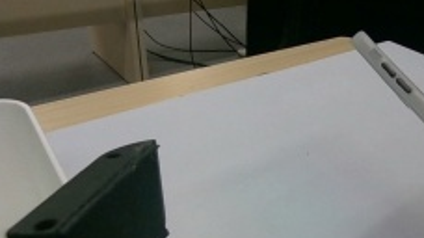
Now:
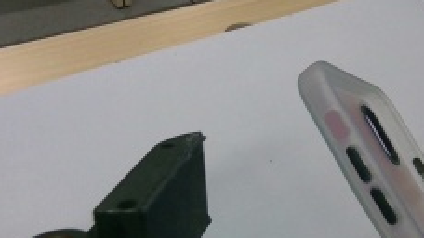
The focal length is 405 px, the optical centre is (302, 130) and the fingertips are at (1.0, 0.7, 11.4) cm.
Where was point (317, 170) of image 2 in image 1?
[346, 157]
